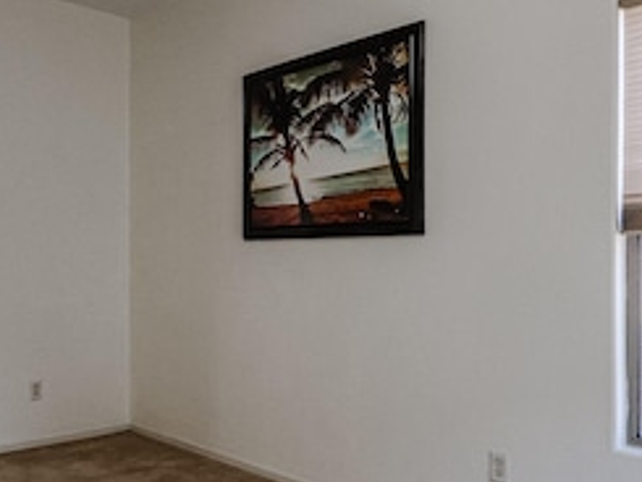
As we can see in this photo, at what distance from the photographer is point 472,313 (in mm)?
2819

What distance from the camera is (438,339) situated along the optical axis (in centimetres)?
293

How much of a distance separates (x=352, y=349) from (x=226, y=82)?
168 centimetres

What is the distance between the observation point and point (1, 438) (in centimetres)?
388

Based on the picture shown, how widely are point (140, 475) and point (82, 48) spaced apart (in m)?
2.63

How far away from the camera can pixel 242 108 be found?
3.83 metres

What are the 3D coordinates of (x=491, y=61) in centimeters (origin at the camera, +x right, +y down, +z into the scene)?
(63, -68, 281)

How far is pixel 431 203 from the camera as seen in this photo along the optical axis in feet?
9.74

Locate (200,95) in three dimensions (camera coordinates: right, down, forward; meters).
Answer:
(-0.72, -0.84, 4.09)

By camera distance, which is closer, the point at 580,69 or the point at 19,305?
the point at 580,69

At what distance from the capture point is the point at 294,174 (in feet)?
11.6

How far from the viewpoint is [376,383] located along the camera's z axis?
3152mm

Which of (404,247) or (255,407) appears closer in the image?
(404,247)

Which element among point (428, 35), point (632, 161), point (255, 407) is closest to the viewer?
point (632, 161)

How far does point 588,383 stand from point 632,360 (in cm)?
16

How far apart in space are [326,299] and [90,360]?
183cm

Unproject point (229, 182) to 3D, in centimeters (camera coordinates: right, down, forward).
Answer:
(-53, -32, 391)

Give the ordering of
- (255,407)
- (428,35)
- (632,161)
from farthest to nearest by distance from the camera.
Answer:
(255,407) > (428,35) > (632,161)

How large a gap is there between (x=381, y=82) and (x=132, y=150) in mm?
2071

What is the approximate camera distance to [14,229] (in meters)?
3.98

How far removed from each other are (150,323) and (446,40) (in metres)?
2.53

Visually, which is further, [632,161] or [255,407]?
[255,407]

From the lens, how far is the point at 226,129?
393 centimetres
